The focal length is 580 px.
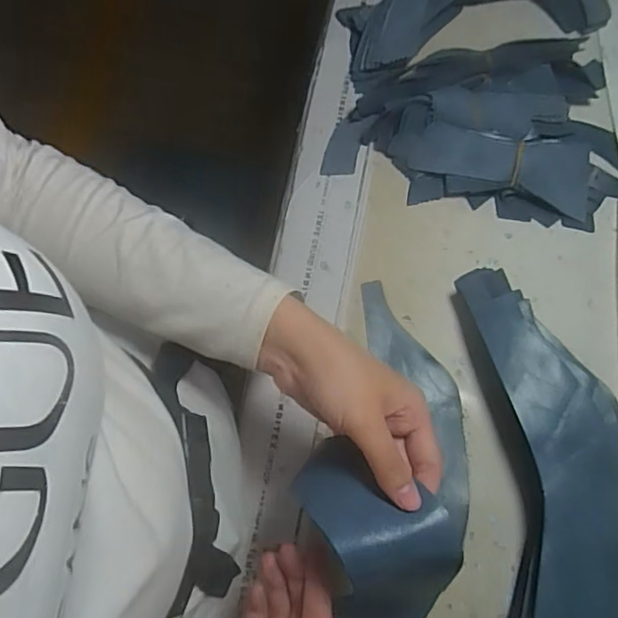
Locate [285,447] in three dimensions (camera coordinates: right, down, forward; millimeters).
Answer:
(-18, 108, 445)

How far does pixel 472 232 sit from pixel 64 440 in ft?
1.25

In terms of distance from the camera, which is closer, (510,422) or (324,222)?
(510,422)

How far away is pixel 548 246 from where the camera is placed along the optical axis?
485 millimetres

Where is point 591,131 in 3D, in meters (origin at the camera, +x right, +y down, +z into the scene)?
(0.253, -0.158, 0.507)

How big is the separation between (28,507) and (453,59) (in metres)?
0.46

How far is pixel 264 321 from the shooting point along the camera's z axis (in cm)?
32.0

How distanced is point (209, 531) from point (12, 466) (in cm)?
18.3

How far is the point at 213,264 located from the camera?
1.097 ft

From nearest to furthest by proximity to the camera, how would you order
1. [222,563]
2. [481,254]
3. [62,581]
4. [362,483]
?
1. [62,581]
2. [362,483]
3. [222,563]
4. [481,254]

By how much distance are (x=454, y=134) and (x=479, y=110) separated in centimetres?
2.7

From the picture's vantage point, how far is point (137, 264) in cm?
33.9

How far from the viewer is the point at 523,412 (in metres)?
0.40

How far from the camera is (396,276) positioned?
48.2 centimetres

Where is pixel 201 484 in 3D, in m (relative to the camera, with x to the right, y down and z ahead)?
(-0.063, 0.105, 0.344)

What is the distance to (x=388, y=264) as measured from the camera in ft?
1.59

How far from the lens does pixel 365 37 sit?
0.53 m

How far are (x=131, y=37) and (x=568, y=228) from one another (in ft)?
6.28

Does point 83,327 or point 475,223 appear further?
point 475,223

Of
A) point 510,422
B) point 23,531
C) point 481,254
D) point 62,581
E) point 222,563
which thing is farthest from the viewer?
point 481,254

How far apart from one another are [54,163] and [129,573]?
0.792 feet

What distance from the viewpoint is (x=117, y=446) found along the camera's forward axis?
0.910 ft
